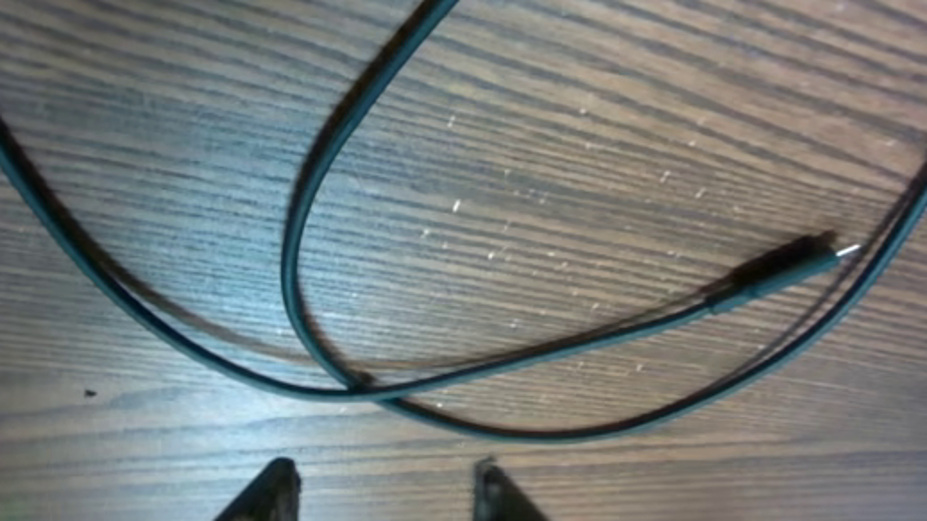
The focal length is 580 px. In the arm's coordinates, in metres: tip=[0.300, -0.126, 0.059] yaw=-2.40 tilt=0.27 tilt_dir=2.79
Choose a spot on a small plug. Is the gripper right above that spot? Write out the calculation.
Small plug: at (797, 262)
Where the gripper would land: (355, 242)
Offset right in the image ≈ 0.129 m
Offset up in the image ≈ -0.016 m
Image right, in the arm's axes = (cos(yaw), sin(yaw)) = (cos(-2.40), sin(-2.40)) = (-0.737, -0.675)
Image up, in the arm's axes = (-sin(yaw), cos(yaw)) = (0.675, -0.737)
Move = offset right × image right + offset up × image up = 0.129 × (-0.737, -0.675) + (-0.016) × (0.675, -0.737) = (-0.106, -0.075) m
Target = tip + move = (0.300, -0.126) + (-0.106, -0.075) = (0.194, -0.201) m
Distance to move = √((-0.106)² + (-0.075)²) = 0.130 m
Lined up (within 0.02 m)? 0.130 ≥ 0.02, so no
